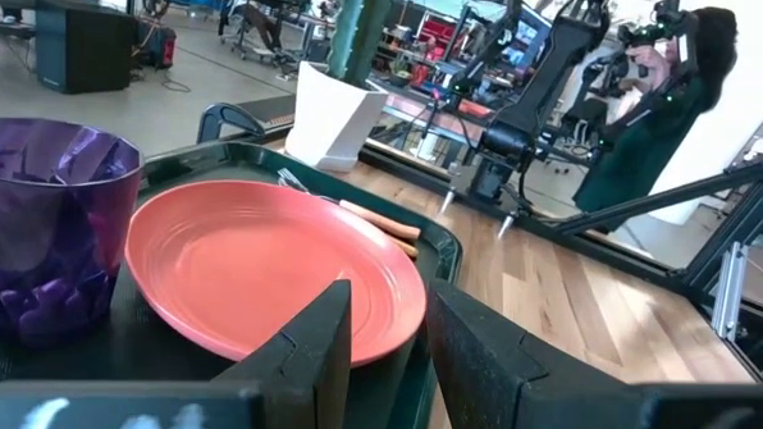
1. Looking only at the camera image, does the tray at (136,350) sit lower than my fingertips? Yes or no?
Yes
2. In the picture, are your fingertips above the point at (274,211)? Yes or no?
No
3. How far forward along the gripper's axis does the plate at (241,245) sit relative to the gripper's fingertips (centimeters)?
26.6 centimeters
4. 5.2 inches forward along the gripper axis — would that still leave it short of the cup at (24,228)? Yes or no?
No
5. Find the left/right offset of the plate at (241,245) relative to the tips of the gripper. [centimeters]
Left by 12.0 centimeters
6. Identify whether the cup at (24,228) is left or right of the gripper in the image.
Left
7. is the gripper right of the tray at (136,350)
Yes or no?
Yes
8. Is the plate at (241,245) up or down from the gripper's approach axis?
Down
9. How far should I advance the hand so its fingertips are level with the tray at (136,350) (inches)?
4.9 inches
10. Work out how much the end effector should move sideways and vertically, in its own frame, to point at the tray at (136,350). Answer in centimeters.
Left by 15.2 centimeters and down by 10.9 centimeters
